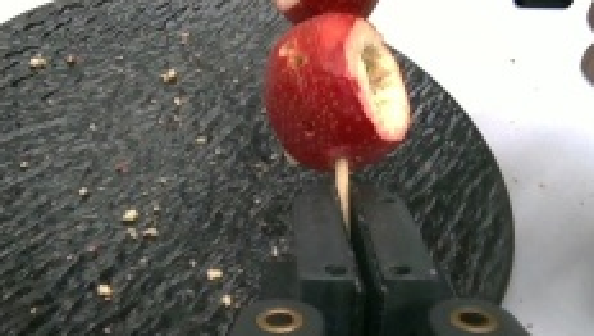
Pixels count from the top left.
Operator: Next: depth of the point at x=60, y=206 minus depth of the point at x=395, y=303. Give it in metres.
Robot: The range offset of the point at x=60, y=206 beyond the point at x=395, y=303 is 0.10 m.
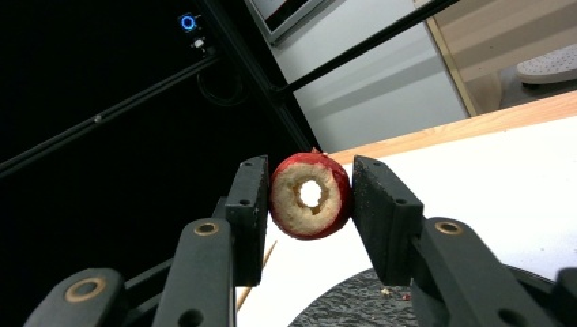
Operator: Next: depth of the point at x=550, y=37 minus depth of the point at x=17, y=42. Give it in metres.
Robot: The range offset of the point at x=550, y=37 beyond the point at x=17, y=42 is 0.22 m.
